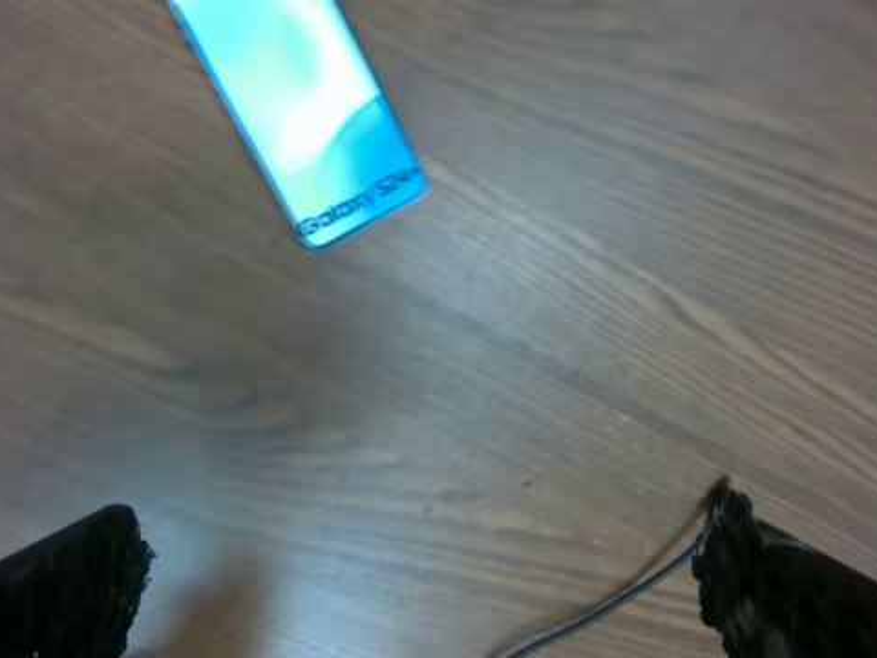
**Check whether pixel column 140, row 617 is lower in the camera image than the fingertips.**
Yes.

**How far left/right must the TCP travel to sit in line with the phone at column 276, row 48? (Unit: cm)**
Left: 8.1cm.

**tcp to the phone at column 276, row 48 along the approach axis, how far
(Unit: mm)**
Approximately 264mm.

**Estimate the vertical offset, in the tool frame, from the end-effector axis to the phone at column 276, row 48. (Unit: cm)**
Up: 6.8cm.

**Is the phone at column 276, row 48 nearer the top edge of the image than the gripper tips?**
Yes.

